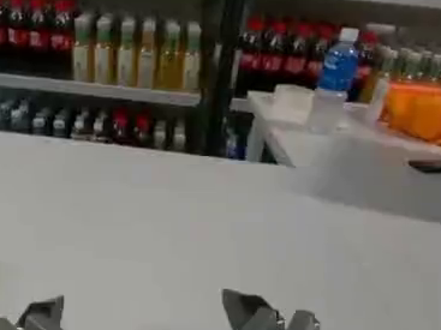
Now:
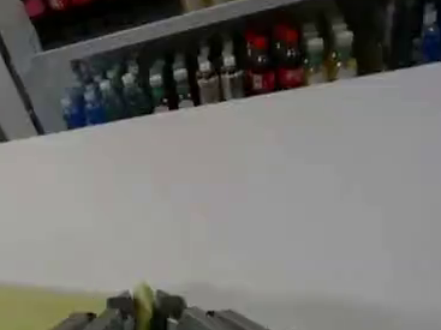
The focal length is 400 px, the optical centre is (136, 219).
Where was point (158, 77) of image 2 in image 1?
[41, 120]
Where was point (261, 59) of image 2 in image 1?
[120, 133]
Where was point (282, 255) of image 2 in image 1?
[27, 207]
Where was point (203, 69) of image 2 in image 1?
[78, 126]
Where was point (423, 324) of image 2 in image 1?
[65, 236]
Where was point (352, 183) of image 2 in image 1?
[81, 188]
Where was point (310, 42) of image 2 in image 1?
[157, 133]
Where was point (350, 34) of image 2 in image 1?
[183, 137]
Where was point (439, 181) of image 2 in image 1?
[116, 195]
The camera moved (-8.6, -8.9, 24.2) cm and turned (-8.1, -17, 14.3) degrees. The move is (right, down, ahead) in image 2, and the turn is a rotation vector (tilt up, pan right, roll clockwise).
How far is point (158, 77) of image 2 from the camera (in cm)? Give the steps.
In image 1: (41, 120)
Lens distortion: small
Without the rotation = (41, 120) rotated by (8.1, 17, -14.3) degrees = (130, 75)
Parallax in x = 130 - 158 = -28 px
Pixels from centre = 130 - 136 = -6 px
Depth = (focal length · move right - pixels from centre · move ahead) / parallax = (400 · (-8.6) - (-6) · 24.2) / (-28) = (-3440 - (-145.2)) / (-28) = -3294.8 / (-28) = 117.7 cm
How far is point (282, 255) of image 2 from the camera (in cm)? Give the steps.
In image 1: (27, 207)
Lens distortion: small
Without the rotation = (27, 207) rotated by (8.1, 17, -14.3) degrees = (140, 164)
Parallax in x = 140 - 282 = -142 px
Pixels from centre = 140 - 136 = 4 px
Depth = (focal length · move right - pixels from centre · move ahead) / parallax = (400 · (-8.6) - 4 · 24.2) / (-142) = (-3440 - 96.8) / (-142) = -3536.8 / (-142) = 24.9 cm
